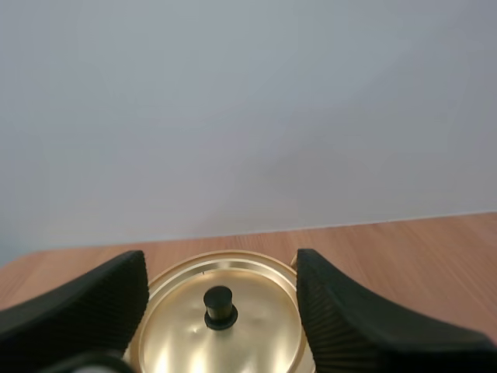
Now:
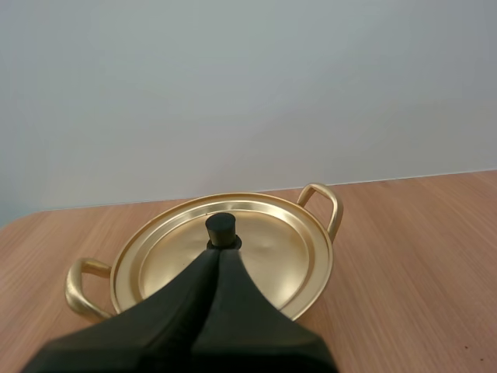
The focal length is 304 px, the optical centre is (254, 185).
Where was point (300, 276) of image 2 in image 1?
[294, 349]
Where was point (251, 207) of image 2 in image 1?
[248, 266]
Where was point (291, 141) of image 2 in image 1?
[286, 188]
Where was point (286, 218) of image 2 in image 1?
[280, 282]
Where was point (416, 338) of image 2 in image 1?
out of view
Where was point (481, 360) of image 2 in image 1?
out of view
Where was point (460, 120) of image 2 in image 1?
[448, 168]
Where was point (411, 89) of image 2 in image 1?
[401, 141]
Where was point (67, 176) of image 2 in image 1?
[65, 217]
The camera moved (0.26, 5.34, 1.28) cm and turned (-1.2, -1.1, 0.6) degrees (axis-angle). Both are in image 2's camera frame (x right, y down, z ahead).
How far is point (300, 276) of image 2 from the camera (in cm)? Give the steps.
Match in image 1: (294, 349)
Lens distortion: small
With the camera's turn undone = (294, 349) rotated by (1.2, 1.1, -0.6) degrees = (301, 341)
Shift in y = 341 − 276 = 65 px
Pixels from centre = 341 − 185 = 156 px
Depth = (focal length × move down − pixels from centre × move ahead) ÷ shift = (304 × 5.34 − 156 × 1.28) ÷ 65 = (1623.36 − 199.68) ÷ 65 = 1423.68 ÷ 65 = 21.9 cm
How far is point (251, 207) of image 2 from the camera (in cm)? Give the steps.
Match in image 1: (248, 266)
Lens distortion: small
With the camera's turn undone = (248, 266) rotated by (1.2, 1.1, -0.6) degrees = (255, 259)
Shift in y = 259 − 207 = 52 px
Pixels from centre = 259 − 185 = 74 px
Depth = (focal length × move down − pixels from centre × move ahead) ÷ shift = (304 × 5.34 − 74 × 1.28) ÷ 52 = (1623.36 − 94.72) ÷ 52 = 1528.64 ÷ 52 = 29.4 cm
